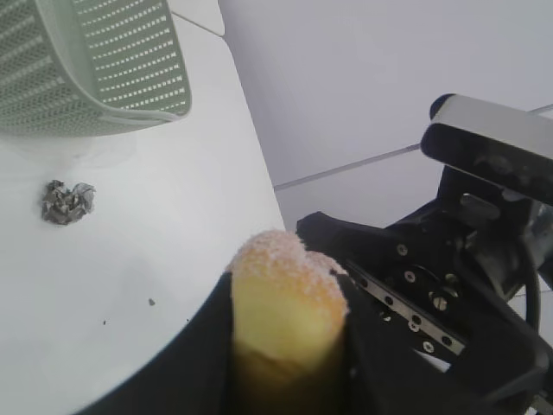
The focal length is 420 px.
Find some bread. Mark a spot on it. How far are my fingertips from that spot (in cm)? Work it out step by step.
Where the fingertips would meet: pixel (285, 305), depth ≈ 12.0 cm
Bread: pixel (289, 303), depth ≈ 9.0 cm
Forward = object depth − fingertip depth = 9.0 − 12.0 = -3.0 cm
Right of the fingertips ≈ 0.0 cm
Down from the fingertips ≈ -0.8 cm
Total distance = √(forward² + right² + down²) = √((-3.0)² + 0.0² + (-0.8)²) = 3.1 cm
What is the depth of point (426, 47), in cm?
77.2
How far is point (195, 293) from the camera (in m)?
0.46
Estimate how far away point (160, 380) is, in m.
0.07
